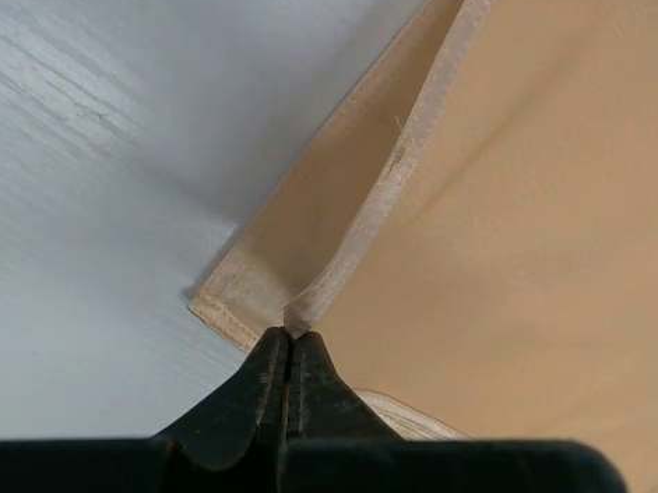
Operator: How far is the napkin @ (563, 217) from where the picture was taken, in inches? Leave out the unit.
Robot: 7.6
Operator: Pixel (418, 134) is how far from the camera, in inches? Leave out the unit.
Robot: 6.6
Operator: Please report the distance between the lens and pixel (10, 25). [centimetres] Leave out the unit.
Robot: 13.5
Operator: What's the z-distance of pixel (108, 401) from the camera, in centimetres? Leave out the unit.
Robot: 19.3
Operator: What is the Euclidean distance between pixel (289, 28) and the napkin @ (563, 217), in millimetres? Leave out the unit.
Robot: 114
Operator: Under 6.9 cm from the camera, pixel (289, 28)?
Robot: No
